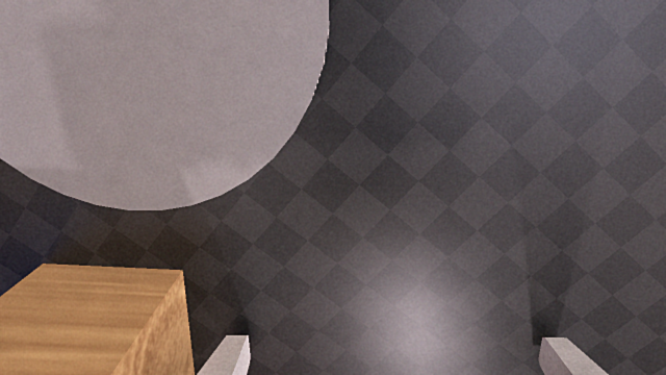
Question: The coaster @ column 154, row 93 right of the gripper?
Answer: No.

